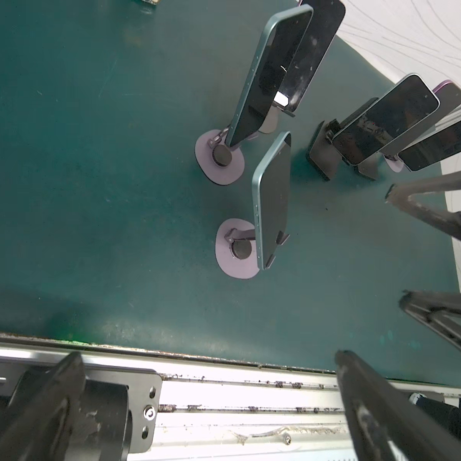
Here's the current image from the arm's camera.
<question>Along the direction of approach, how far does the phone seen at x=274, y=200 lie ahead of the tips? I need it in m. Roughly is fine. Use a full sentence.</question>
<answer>The approach depth from the fingertips to the phone seen at x=274, y=200 is about 0.18 meters.</answer>
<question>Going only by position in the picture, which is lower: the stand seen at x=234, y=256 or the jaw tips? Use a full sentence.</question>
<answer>The jaw tips are lower in the picture.</answer>
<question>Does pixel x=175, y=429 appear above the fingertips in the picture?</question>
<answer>No.</answer>
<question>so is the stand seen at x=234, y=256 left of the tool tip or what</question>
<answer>no</answer>
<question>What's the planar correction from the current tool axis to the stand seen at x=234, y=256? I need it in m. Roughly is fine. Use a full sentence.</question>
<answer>Aligning the claw with the stand seen at x=234, y=256 in the end effector's frame takes 0.04 meters right and 0.12 meters down.</answer>
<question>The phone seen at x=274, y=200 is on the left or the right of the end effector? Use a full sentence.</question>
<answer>Aligning the TCP with the phone seen at x=274, y=200 requires a shift to the right.</answer>
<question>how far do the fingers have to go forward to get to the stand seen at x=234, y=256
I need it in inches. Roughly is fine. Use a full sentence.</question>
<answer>In the gripper's forward direction, the gap from the tips to the stand seen at x=234, y=256 measures 10 inches.</answer>
